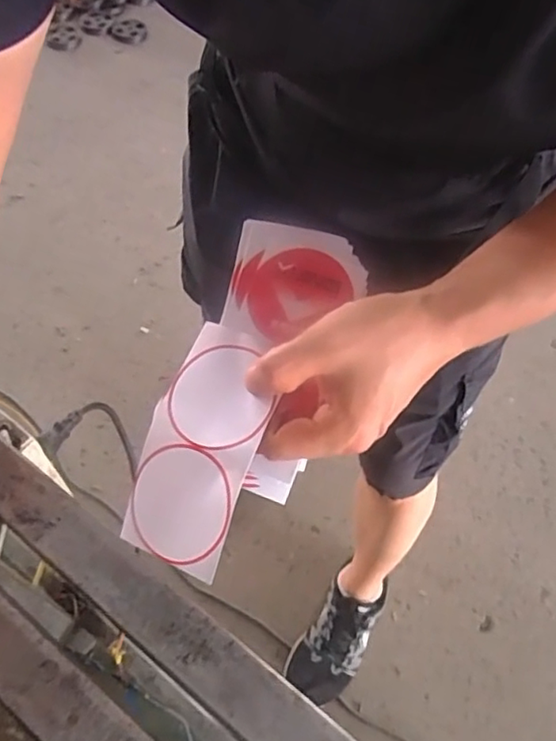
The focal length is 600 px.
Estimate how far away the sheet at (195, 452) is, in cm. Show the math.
Opposite edges: (238, 334), (162, 560)
Actual size ≈ 14.2 cm
Apparent size = √((238 - 162)² + (560 - 334)²) = 238 px
Distance from the camera = focal length × actual size / apparent size = 600 × 14.2 / 238 = 35.8 cm
